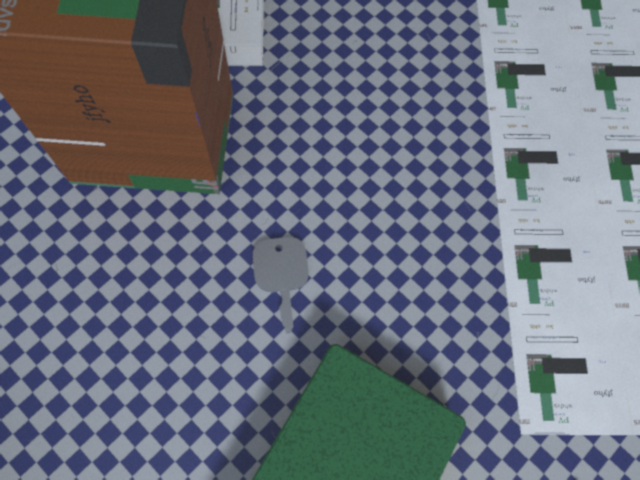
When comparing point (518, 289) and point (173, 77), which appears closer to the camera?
point (173, 77)

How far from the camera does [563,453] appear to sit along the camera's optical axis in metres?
0.309

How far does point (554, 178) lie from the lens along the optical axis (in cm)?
36.0

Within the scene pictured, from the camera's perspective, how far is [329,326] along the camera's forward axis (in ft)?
1.076

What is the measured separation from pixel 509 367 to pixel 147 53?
0.221 m

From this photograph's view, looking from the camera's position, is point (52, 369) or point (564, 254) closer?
point (52, 369)

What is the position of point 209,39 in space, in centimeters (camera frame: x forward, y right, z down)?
(29.0, -4.9, -8.9)

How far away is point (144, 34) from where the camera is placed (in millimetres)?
234

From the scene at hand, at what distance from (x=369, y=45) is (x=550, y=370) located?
209 millimetres

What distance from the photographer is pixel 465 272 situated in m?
0.340

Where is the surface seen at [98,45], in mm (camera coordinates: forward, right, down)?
(235, -80, -70)

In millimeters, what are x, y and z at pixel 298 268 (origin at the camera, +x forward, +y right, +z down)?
(334, -11, 15)

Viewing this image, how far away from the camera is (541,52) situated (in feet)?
1.277

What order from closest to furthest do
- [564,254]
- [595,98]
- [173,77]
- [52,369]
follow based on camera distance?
[173,77], [52,369], [564,254], [595,98]

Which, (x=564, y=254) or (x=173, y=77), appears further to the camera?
(x=564, y=254)

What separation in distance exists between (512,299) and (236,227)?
0.148 m

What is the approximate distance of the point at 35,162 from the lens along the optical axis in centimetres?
35.6

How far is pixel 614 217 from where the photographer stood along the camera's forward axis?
0.353 metres

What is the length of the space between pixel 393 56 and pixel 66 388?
25.5 cm

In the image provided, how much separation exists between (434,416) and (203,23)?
0.643 feet

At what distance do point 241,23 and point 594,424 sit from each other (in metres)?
0.280

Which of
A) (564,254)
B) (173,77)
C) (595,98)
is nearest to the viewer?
(173,77)

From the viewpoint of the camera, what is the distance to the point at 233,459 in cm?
30.5
